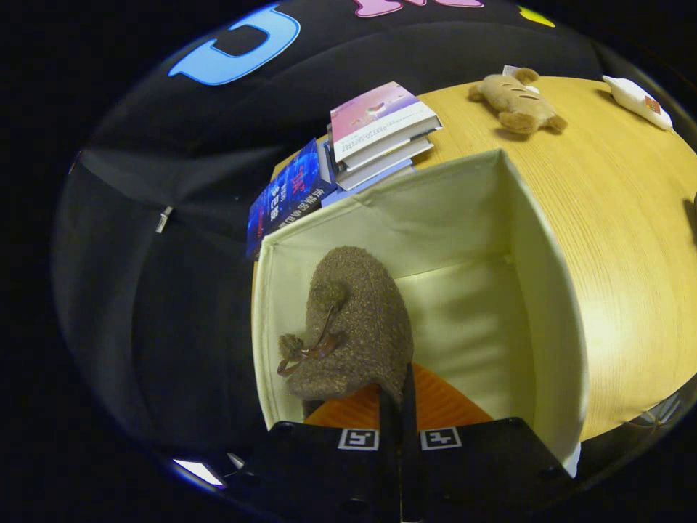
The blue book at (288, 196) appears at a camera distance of 43 centimetres.
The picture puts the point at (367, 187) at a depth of 34 centimetres.
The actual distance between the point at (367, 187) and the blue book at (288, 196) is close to 17 centimetres.
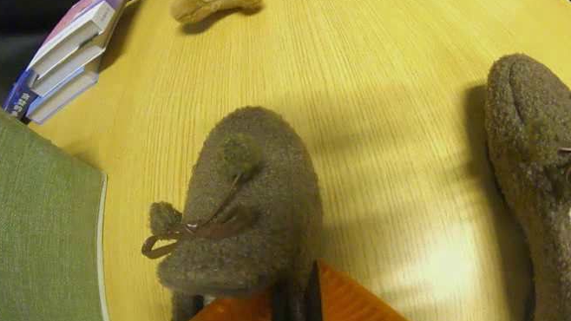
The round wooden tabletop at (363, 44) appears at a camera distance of 23 centimetres.
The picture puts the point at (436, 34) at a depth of 22 centimetres.
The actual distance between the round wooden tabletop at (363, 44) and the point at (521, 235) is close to 22 centimetres.
